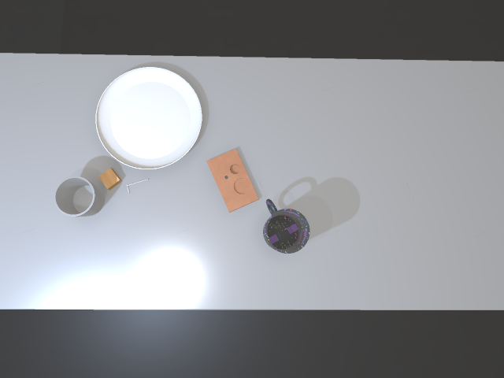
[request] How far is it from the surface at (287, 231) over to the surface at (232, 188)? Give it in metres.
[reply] 0.18
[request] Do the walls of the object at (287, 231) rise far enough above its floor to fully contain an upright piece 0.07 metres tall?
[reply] Yes
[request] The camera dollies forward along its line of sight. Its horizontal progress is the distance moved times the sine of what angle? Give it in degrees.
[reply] 7
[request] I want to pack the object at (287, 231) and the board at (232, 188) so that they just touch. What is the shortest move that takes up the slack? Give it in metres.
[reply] 0.04
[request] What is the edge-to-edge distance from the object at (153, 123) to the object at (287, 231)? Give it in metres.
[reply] 0.23
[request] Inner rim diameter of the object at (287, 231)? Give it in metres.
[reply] 0.09
